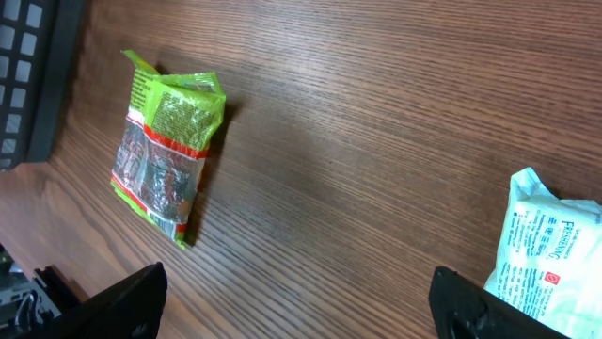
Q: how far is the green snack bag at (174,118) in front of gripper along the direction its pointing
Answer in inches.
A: 8.0 inches
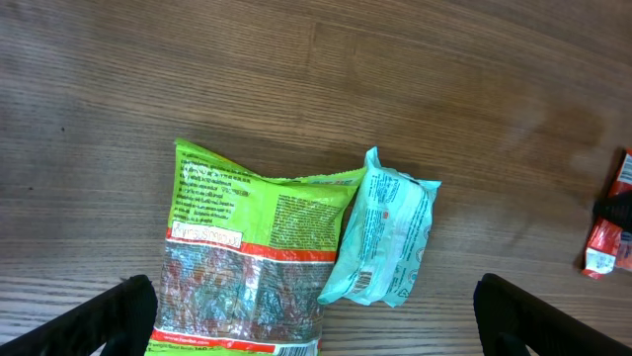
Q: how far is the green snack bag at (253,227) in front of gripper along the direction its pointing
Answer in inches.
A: 4.7 inches
